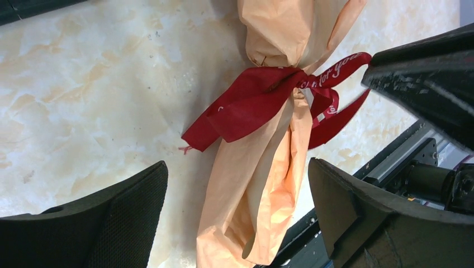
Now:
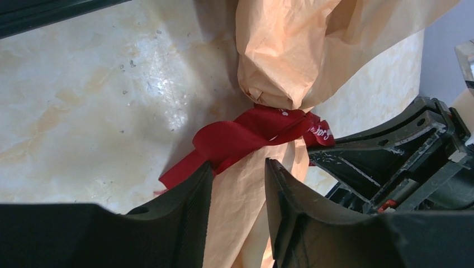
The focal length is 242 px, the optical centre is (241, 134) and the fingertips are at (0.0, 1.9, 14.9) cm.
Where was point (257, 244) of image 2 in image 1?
[259, 185]
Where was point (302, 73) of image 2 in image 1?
[295, 33]
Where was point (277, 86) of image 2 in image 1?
[273, 44]
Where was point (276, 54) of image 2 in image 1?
[270, 17]
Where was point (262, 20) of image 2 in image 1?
out of view
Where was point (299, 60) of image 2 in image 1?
[292, 21]
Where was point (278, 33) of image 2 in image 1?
out of view
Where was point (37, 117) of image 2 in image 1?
[88, 69]
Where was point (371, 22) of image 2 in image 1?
out of view
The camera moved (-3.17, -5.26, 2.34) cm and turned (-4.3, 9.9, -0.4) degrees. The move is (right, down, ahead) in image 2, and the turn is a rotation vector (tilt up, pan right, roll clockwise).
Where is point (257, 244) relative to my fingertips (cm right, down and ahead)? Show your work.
In image 1: (259, 185)
Lens distortion: small
With the camera's turn undone = (259, 185) rotated by (4.3, -9.9, 0.4) degrees = (217, 166)
Shift in y = 166 - 244 = -78 px
Pixels from centre = 166 - 134 = 32 px
Depth = (focal length * move down - pixels from centre * move ahead) / shift = (242 * (-5.26) - 32 * 2.34) / (-78) = (-1272.92 - 74.88) / (-78) = -1347.8 / (-78) = 17.3 cm
Right of the camera = (x - centre x) * depth / focal length = (257 - 241) * 17.3 / 242 = 1.1 cm
Down from the camera = (y - centre y) * depth / focal length = (244 - 134) * 17.3 / 242 = 7.9 cm
From the fingertips = (right, down, depth) - fingertips = (1.1, 7.9, 17.3) - (0.0, 1.9, 14.9) = (1.1, 6.0, 2.4) cm
If I closed now, would that point be between the fingertips? no
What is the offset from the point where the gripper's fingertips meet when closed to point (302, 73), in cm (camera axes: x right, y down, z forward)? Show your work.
In image 1: (295, 33)
Lens distortion: small
With the camera's turn undone = (295, 33) rotated by (4.3, -9.9, 0.4) degrees = (254, 14)
Shift in y = 14 - 73 = -59 px
Pixels from centre = 14 - 134 = -120 px
Depth = (focal length * move down - pixels from centre * move ahead) / shift = (242 * (-5.26) - (-120) * 2.34) / (-59) = (-1272.92 - (-280.8)) / (-59) = -992.12 / (-59) = 16.8 cm
Right of the camera = (x - centre x) * depth / focal length = (302 - 241) * 16.8 / 242 = 4.2 cm
Down from the camera = (y - centre y) * depth / focal length = (73 - 134) * 16.8 / 242 = -4.2 cm
From the fingertips = (right, down, depth) - fingertips = (4.2, -4.2, 16.8) - (0.0, 1.9, 14.9) = (4.2, -6.1, 1.9) cm
If I closed now, would that point be between the fingertips? no
